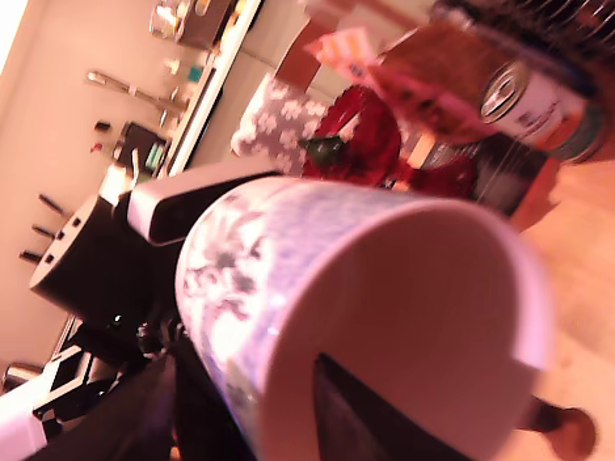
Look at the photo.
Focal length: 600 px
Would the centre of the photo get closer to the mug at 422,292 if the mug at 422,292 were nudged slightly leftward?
yes
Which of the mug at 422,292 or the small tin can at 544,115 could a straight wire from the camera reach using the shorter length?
the mug
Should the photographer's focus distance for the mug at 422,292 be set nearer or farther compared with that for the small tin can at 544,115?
nearer
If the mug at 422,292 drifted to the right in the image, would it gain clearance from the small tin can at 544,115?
no
